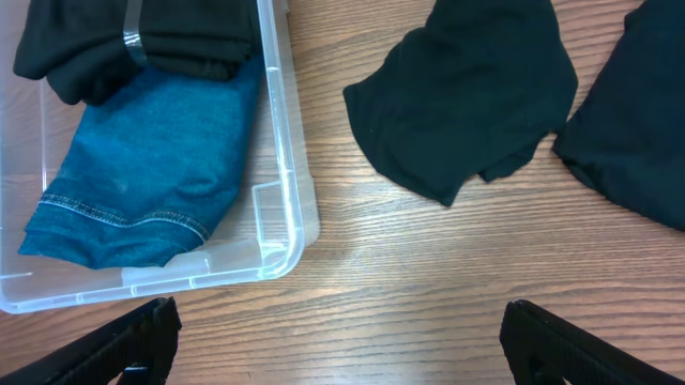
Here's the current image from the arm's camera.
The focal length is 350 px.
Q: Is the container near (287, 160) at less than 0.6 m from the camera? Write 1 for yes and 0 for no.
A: 1
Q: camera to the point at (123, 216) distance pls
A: about 0.336 m
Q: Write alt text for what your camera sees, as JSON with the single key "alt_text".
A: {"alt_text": "Overhead view of dark folded fabric on a wood-grain surface beside a clear plastic bin holding blue and black cloth items, with two black gripper fingers at the bottom edge."}
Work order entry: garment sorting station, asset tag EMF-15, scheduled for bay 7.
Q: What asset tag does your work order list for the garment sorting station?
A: The work order lists asset tag EMF-15.
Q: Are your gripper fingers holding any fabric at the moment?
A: No, they're empty.
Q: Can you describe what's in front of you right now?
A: I see a clear plastic bin with a blue denim-like item and a black cloth item inside, next to two pieces of dark fabric lying on a wood-grain surface, with my gripper's two black fingers at the bottom of the view.
